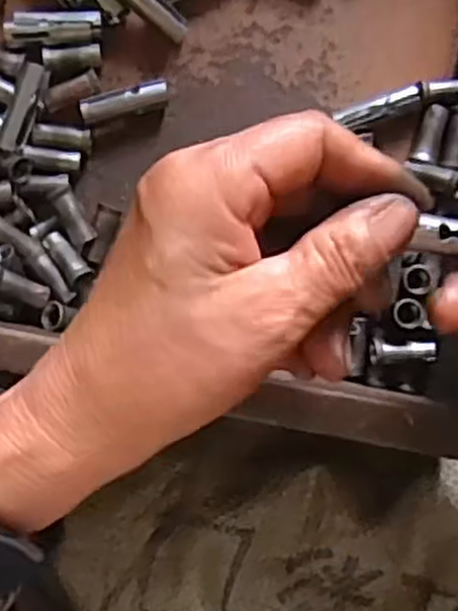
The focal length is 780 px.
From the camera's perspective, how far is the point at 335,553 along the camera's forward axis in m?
0.344

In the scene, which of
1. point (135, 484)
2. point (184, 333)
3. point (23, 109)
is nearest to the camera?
point (184, 333)

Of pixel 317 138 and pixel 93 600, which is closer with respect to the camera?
pixel 317 138

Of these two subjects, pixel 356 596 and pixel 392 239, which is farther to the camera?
pixel 356 596

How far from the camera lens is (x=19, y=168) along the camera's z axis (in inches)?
12.40

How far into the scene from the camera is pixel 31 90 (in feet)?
1.011

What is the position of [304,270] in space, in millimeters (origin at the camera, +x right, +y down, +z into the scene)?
(21, -10, 221)

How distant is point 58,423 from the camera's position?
21.7 cm

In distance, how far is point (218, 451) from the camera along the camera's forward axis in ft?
1.137

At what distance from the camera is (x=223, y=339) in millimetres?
211

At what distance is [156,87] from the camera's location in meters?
0.321

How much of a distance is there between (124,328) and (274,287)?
0.043 metres

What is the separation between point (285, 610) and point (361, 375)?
10.7cm

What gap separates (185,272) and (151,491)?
0.162 m

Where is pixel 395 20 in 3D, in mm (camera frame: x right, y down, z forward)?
(71, -122, 340)

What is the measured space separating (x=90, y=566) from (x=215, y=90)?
0.693ft

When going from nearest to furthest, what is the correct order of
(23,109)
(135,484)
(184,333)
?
(184,333)
(23,109)
(135,484)

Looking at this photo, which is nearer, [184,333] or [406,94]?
[184,333]

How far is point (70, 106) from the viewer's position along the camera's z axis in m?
0.321

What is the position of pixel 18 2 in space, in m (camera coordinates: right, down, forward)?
(-0.089, -0.129, 0.322)

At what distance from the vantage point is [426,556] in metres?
0.341

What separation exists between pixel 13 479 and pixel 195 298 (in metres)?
0.073

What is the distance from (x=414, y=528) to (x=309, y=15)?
223 millimetres
